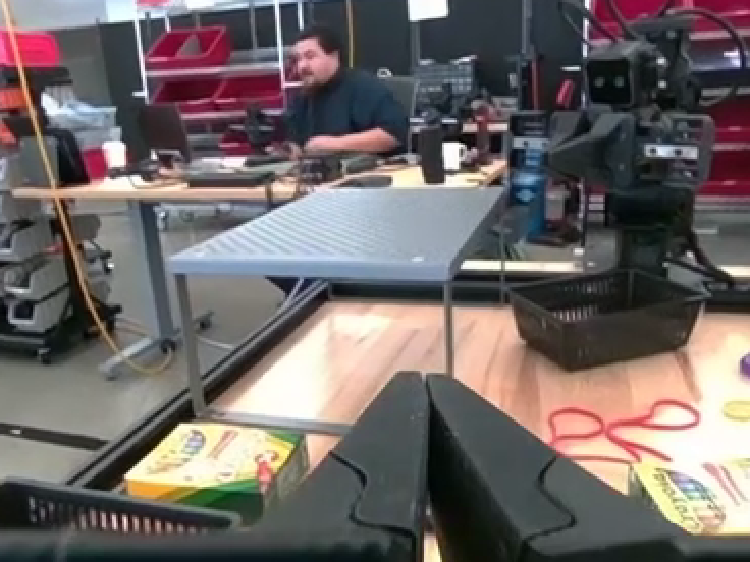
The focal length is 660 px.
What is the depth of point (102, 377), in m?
2.607
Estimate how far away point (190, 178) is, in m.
2.335
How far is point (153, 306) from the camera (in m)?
2.795
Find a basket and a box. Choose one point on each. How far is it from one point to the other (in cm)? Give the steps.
Basket: at (612, 316), depth: about 57.8 cm
Box: at (223, 467), depth: about 41.6 cm
Gap across the image: about 31.9 cm
Depth gap = 57.8 - 41.6 = 16.2 cm
Straight-line distance = sqrt(gap across the image^2 + depth gap^2) = sqrt(31.9^2 + 16.2^2) = 35.8 cm
